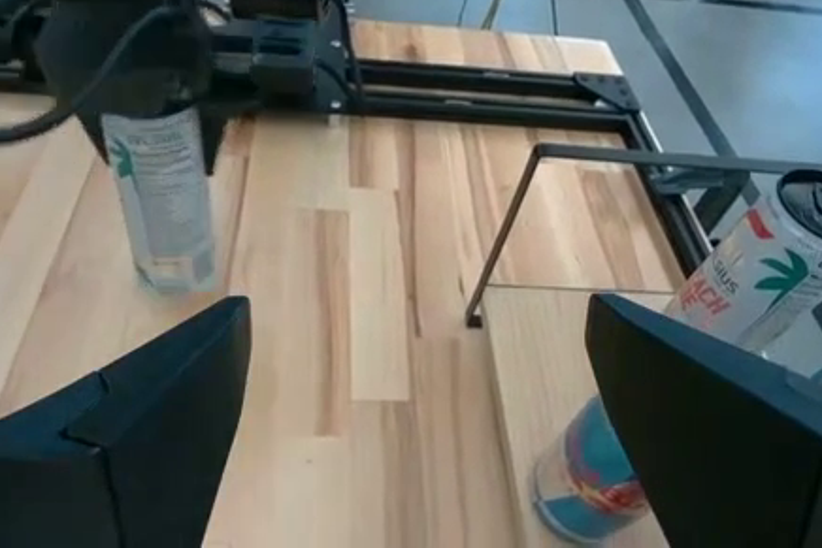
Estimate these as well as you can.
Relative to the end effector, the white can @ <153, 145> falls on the left.
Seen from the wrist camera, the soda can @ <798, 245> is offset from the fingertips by 20.3 centimeters right.
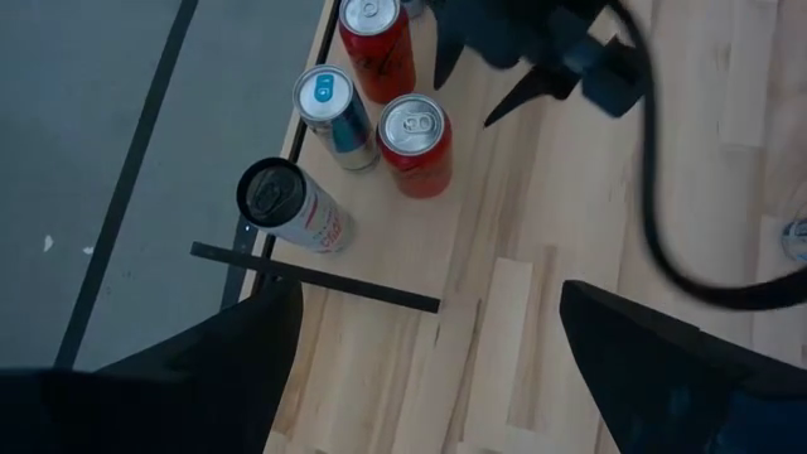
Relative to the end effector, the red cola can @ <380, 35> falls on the left.
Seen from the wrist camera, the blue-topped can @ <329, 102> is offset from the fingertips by 7.4 centimeters left.
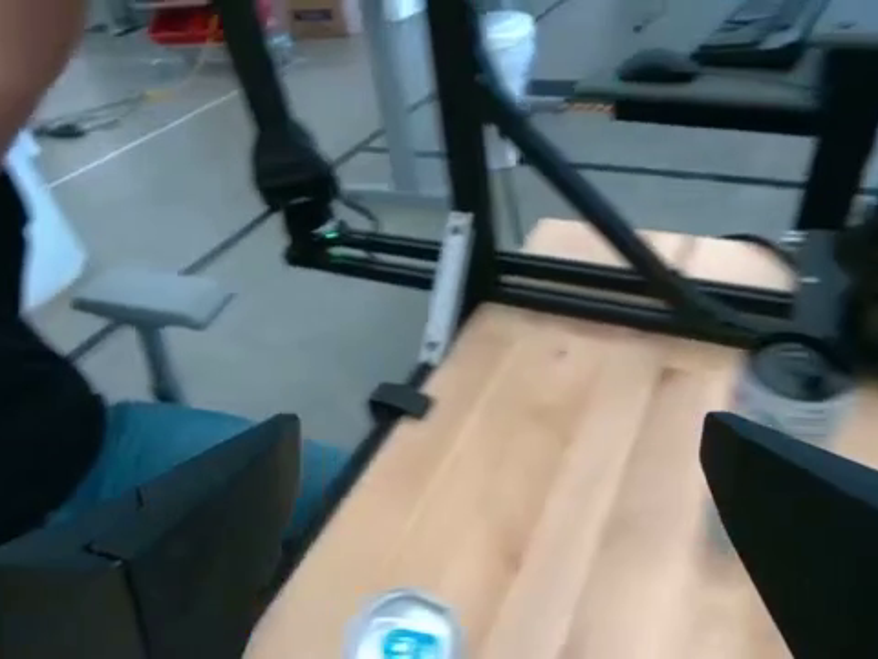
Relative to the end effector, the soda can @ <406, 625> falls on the left.
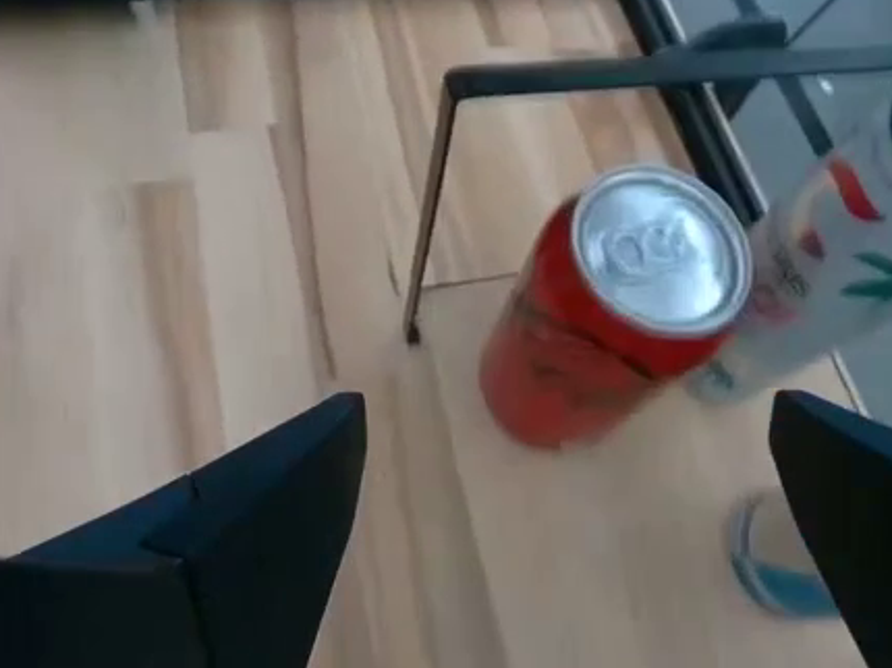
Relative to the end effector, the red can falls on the right.
